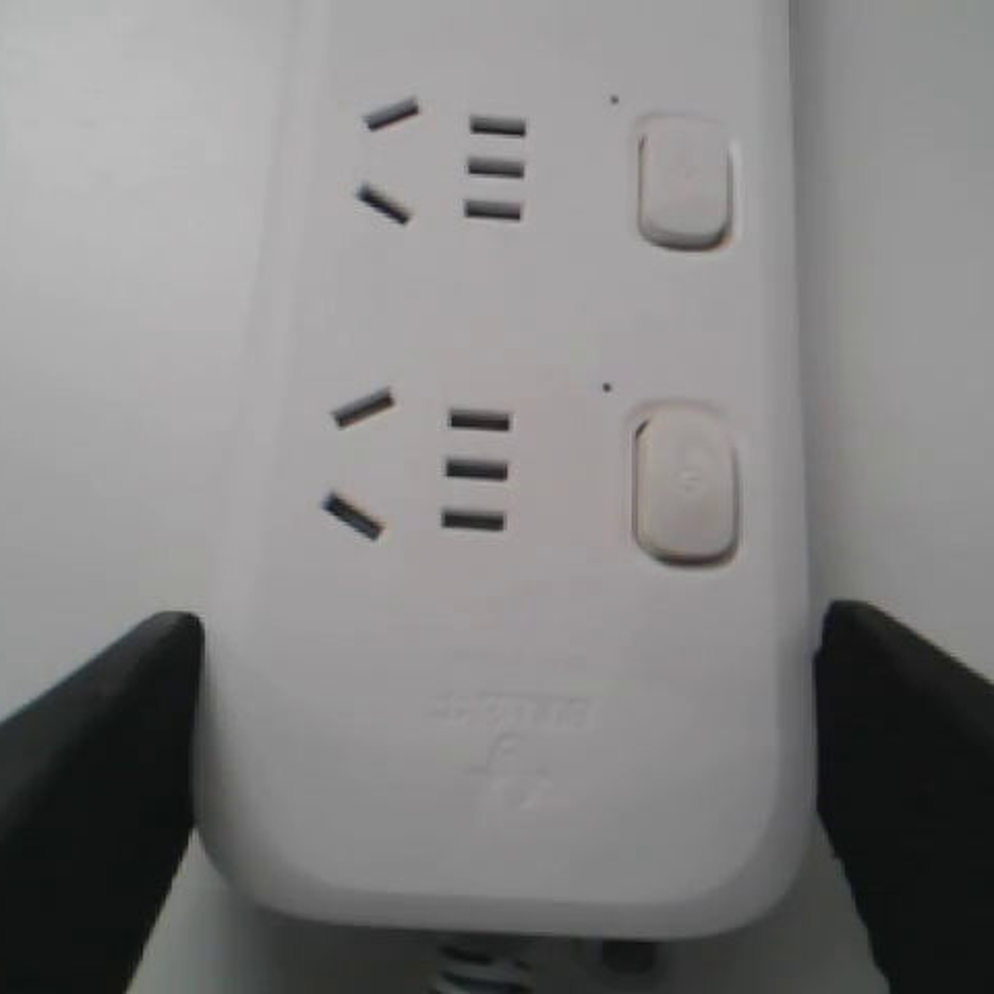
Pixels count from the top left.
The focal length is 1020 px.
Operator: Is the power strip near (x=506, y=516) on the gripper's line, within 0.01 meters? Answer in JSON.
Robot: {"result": false}
